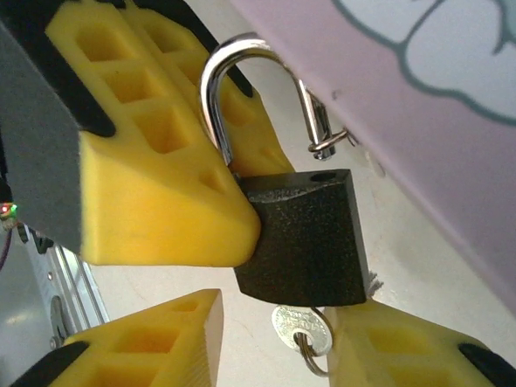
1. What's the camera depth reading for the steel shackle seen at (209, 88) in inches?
2.9
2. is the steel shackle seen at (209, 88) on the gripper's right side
no
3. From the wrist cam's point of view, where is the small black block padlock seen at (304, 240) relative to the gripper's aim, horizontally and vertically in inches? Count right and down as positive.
+0.2, -1.2
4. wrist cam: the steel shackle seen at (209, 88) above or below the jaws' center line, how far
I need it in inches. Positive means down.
-2.3
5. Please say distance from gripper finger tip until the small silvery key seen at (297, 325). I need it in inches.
0.4
